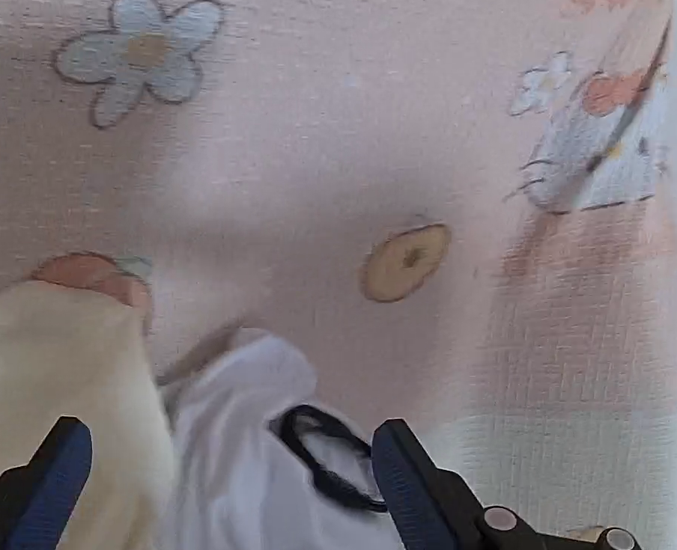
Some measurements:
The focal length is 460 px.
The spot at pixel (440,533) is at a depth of 0.07 metres.
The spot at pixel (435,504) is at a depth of 0.08 metres.
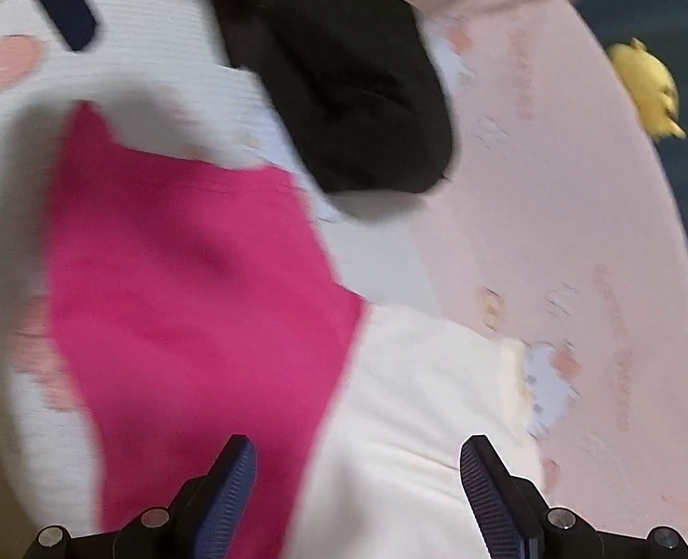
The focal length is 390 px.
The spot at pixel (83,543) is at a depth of 0.06 metres.
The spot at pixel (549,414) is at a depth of 0.62 metres.
